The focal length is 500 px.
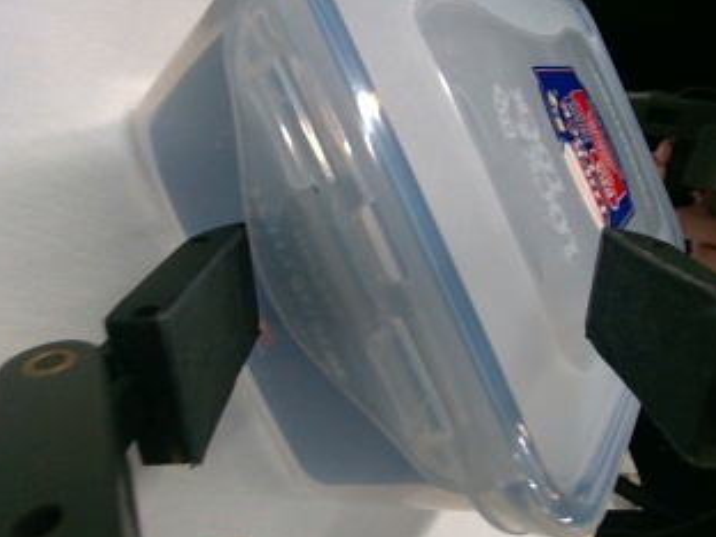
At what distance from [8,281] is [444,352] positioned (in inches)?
3.27

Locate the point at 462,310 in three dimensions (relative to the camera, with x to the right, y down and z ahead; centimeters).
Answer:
(1.6, 0.7, 7.6)

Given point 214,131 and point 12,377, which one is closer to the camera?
point 12,377

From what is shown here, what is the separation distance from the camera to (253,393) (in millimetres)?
124

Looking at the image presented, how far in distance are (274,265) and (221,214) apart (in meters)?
0.03

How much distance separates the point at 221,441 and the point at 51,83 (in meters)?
0.09

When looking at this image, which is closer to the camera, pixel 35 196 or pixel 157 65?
pixel 35 196

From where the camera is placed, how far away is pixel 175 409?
0.247ft

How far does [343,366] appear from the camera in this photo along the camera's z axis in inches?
3.52

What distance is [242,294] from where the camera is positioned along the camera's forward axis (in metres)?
0.10

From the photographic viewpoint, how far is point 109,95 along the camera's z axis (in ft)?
0.41

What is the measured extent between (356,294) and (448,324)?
0.62 inches

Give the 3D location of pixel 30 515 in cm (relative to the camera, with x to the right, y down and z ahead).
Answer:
(-3.2, 2.4, 5.0)

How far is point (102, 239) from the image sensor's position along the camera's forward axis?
4.42 inches

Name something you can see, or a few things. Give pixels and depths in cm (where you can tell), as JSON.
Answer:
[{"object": "container", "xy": [421, 226], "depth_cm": 7.5}, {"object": "label", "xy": [586, 157]}]

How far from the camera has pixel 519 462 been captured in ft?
0.25

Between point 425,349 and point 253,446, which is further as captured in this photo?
point 253,446

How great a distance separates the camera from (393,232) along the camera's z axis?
75mm
